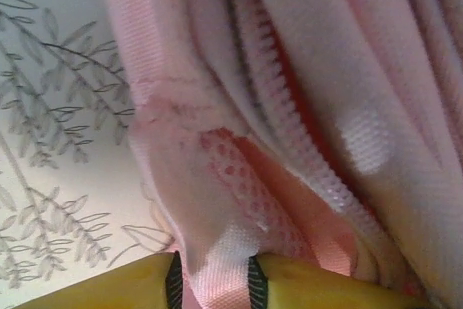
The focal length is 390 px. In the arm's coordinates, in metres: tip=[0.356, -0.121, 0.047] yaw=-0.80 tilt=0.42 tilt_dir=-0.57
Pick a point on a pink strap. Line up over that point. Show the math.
Pink strap: at (218, 263)
Going straight down, the gripper lands at: (220, 271)
Gap right in the image ≈ -0.001 m
Gap up in the image ≈ 0.002 m
Image right, in the arm's axes = (cos(yaw), sin(yaw)) = (cos(-0.80), sin(-0.80)) = (0.697, -0.717)
Image up, in the arm's axes = (-sin(yaw), cos(yaw)) = (0.717, 0.697)
Move = gap right × image right + gap up × image up = -0.001 × (0.697, -0.717) + 0.002 × (0.717, 0.697) = (0.001, 0.002) m
New position = tip + move = (0.356, -0.121) + (0.001, 0.002) = (0.357, -0.119) m
Length of the move = √(0.001² + 0.002²) = 0.002 m
Lined up already (within 0.02 m)? 0.002 < 0.02, so yes
